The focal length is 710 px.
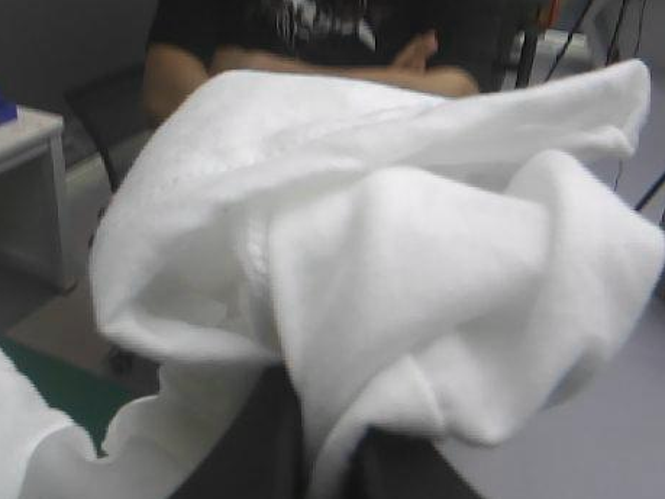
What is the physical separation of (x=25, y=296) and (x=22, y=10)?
1.084 m

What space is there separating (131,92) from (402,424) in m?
1.962

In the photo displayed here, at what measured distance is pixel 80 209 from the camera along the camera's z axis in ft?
9.501

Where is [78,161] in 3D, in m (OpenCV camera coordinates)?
(-1.146, -0.397, 3.206)

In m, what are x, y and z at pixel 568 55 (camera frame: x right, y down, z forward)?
(1.279, -1.051, 3.892)

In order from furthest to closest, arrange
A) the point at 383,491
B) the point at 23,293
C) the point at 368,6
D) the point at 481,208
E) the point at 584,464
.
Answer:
the point at 23,293 > the point at 584,464 > the point at 368,6 > the point at 481,208 > the point at 383,491

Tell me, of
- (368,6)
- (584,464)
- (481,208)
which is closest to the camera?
(481,208)

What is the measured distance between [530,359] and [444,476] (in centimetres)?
2.1

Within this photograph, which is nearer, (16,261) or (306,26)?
(306,26)

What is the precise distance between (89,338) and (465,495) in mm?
2506

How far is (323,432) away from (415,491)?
0.71 inches

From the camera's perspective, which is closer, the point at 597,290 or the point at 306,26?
the point at 597,290

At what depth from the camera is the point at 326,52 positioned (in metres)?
0.893

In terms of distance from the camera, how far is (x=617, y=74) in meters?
0.112

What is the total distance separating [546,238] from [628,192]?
2.954 m

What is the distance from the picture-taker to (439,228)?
3.88 inches

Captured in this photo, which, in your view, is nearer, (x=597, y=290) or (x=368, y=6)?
(x=597, y=290)

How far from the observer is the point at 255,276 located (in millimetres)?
104

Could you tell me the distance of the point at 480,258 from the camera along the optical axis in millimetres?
97

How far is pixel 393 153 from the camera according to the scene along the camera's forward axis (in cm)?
11.3

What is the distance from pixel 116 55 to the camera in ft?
10.455

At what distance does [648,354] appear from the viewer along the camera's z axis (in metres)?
2.273

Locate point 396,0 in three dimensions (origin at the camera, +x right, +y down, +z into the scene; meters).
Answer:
(0.078, -0.303, 0.865)
